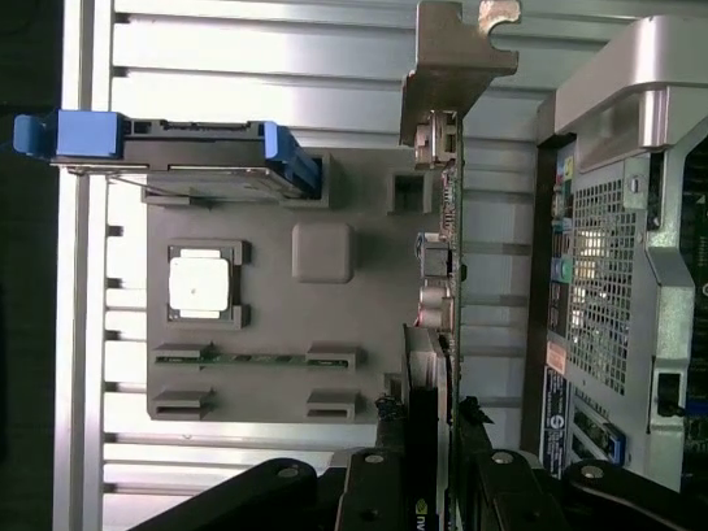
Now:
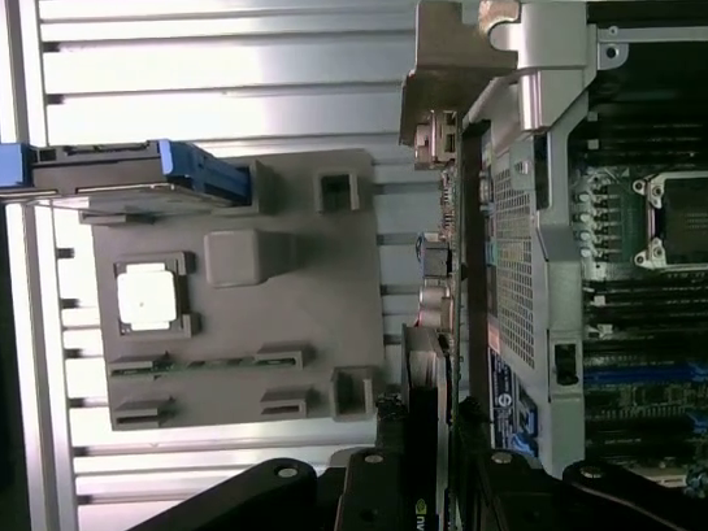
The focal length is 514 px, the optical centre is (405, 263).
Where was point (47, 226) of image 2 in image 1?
[100, 201]
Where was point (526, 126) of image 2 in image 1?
[645, 143]
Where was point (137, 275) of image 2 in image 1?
[190, 261]
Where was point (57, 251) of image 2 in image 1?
[108, 228]
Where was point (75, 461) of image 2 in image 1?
[105, 448]
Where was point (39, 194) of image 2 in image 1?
[129, 167]
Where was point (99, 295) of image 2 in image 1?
[148, 277]
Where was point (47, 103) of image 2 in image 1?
[113, 74]
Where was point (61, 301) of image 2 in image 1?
[107, 280]
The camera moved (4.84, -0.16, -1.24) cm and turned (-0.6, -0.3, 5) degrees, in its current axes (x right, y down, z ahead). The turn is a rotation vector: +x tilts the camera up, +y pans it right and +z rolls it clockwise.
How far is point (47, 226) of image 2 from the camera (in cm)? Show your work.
In image 1: (100, 201)
Lens distortion: small
Without the rotation = (100, 201) rotated by (0.6, 0.3, -5) degrees = (99, 222)
Disparity in x = 99 − 47 = 52 px
Pixels from centre = 99 − 405 = -306 px
Depth = (focal length × move right − pixels from centre × move ahead) ÷ disparity = (514 × 4.84 − (-306) × (-1.24)) ÷ 52 = (2487.76 − 379.44) ÷ 52 = 2108.32 ÷ 52 = 40.5 cm
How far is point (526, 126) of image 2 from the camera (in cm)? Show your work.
In image 1: (645, 143)
Lens distortion: small
Without the rotation = (645, 143) rotated by (0.6, 0.3, -5) degrees = (637, 116)
Disparity in x = 637 − 526 = 111 px
Pixels from centre = 637 − 405 = 232 px
Depth = (focal length × move right − pixels from centre × move ahead) ÷ disparity = (514 × 4.84 − 232 × (-1.24)) ÷ 111 = (2487.76 − (-287.68)) ÷ 111 = 2775.44 ÷ 111 = 25.0 cm
